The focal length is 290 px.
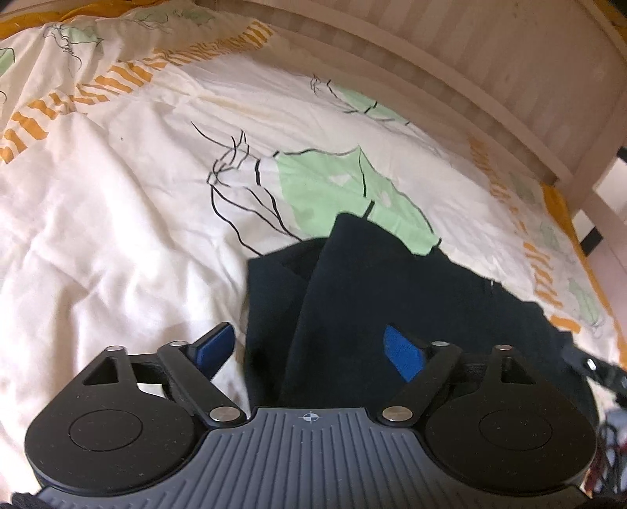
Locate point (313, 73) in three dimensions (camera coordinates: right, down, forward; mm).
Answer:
(10, -530, 699)

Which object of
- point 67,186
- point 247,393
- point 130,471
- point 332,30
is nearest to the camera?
point 130,471

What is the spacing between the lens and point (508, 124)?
0.851 meters

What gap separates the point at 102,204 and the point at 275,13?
104.3 cm

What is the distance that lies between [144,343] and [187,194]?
0.432 feet

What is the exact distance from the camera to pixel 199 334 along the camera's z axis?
15.8cm

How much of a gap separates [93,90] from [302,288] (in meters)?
0.432

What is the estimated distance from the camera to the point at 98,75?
0.312 metres

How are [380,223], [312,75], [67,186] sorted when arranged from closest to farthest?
[67,186]
[380,223]
[312,75]

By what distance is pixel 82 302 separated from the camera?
0.136m

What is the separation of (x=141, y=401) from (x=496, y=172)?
1039 mm

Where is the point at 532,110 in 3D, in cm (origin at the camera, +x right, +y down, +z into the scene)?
(90.0, -61.6, 79.9)

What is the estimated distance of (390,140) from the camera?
0.465m

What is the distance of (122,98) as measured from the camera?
298 millimetres

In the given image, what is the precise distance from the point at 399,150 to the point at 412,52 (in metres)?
0.658

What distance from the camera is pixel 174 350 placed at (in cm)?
9.0

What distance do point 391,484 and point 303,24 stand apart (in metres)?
1.179

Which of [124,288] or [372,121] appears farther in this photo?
[372,121]

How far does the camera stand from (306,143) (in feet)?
1.306

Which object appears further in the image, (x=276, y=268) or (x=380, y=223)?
(x=380, y=223)

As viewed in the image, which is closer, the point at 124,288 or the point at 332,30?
the point at 124,288

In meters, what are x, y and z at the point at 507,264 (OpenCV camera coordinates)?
(0.328, 0.003, 0.406)

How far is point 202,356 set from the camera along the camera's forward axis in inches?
3.86
